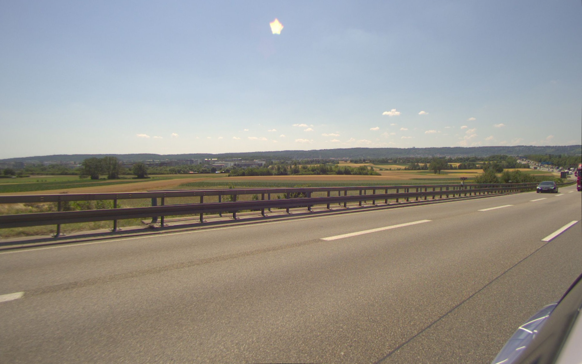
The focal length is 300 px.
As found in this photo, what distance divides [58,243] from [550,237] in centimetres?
1235

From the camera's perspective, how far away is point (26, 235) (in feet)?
25.3

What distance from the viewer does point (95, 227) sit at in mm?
8812

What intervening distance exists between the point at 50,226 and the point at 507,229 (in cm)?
1351

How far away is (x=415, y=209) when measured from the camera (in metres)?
15.8

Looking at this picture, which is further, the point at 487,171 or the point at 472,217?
the point at 487,171

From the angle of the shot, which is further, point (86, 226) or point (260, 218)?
point (260, 218)

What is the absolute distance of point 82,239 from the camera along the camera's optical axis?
24.8 feet

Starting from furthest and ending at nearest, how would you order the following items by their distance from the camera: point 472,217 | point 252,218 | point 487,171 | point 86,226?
point 487,171 → point 472,217 → point 252,218 → point 86,226

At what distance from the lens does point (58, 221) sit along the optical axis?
7.64m

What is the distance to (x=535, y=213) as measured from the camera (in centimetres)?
1353

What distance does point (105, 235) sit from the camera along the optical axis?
7981 millimetres

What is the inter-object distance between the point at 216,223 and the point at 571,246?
9.50 m

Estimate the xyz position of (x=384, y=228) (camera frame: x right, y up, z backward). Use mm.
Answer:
(3013, -1498, -9298)

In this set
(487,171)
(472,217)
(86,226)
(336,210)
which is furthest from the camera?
(487,171)

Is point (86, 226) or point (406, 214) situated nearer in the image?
point (86, 226)

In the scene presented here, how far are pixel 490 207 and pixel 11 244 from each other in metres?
19.8

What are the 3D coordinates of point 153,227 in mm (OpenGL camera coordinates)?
(-4051, -1440, -9111)

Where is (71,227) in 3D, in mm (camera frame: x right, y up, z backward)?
(-6089, -1338, -8511)

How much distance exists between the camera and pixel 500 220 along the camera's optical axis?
11.1m

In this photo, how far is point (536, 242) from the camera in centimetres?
729

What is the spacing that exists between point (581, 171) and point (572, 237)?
49860 millimetres

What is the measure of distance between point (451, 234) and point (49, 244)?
10290 mm
